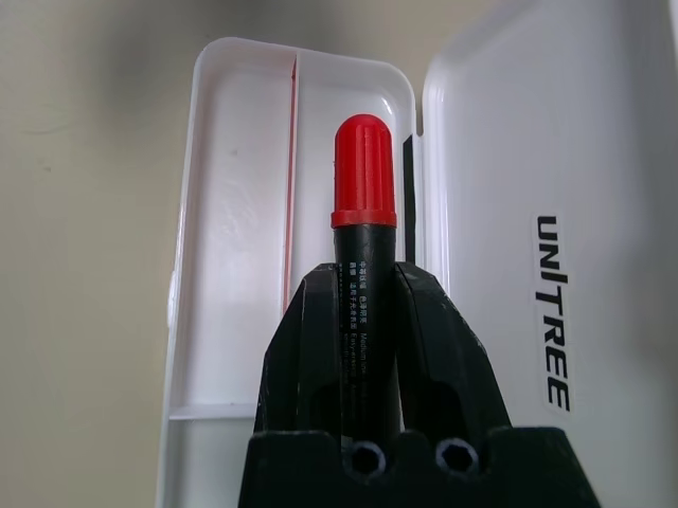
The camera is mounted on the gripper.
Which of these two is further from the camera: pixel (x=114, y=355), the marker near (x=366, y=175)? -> Pixel (x=114, y=355) is further away.
